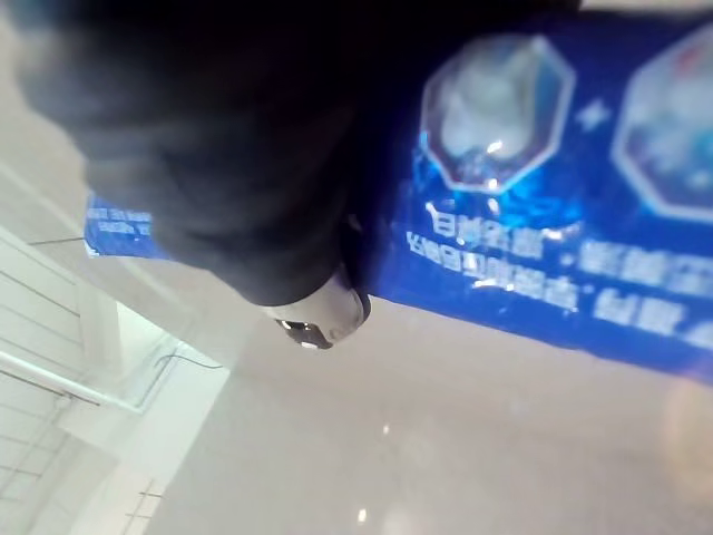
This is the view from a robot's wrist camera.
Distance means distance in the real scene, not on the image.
Prompt: What distance separates the spot at <228, 237> from the spot at <191, 116>?
Response: ~31 millimeters

Prompt: Estimate how far from the lens the spot at <191, 116> is.
Response: ~62 millimeters

Prompt: Tell me how far into the scene the spot at <137, 219> sits, measured from the camera.
Response: ~164 millimeters

